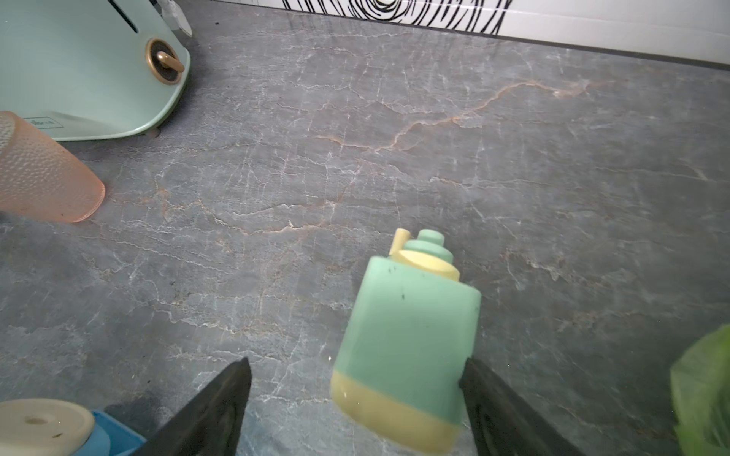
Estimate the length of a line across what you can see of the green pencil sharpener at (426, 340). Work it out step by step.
Real size ≈ 5.0 cm
Edge pixels: (350, 315), (471, 355)
Size in the image = √((471 − 350)² + (355 − 315)²) = 127 px
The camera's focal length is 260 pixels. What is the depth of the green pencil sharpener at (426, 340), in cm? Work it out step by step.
Distance from the camera = focal length × real size ÷ size in the image = 260 × 5.0 ÷ 127 = 10.2 cm
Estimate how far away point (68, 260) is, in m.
0.245
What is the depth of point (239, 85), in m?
0.308
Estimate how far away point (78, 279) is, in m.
0.236
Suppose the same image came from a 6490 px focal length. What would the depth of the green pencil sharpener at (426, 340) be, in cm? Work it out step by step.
Distance from the camera = focal length × real size ÷ size in the image = 6490 × 5.0 ÷ 127 = 255.5 cm
